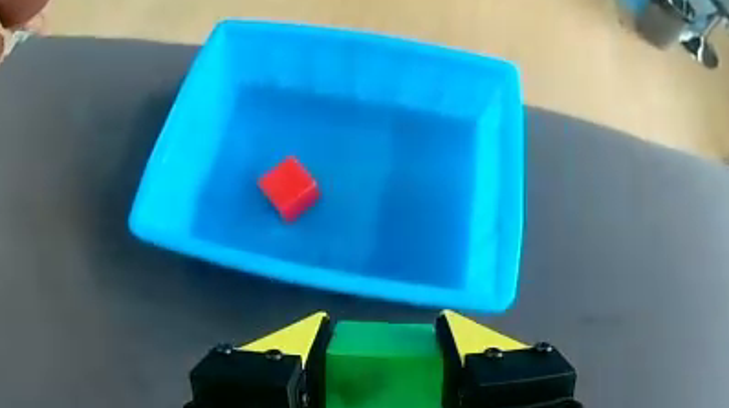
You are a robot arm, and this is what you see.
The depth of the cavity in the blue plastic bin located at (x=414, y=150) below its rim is 2.8 inches.
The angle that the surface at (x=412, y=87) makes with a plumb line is 4 degrees.
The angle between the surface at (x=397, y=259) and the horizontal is 1 degree.
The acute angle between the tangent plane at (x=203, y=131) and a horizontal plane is 90 degrees.
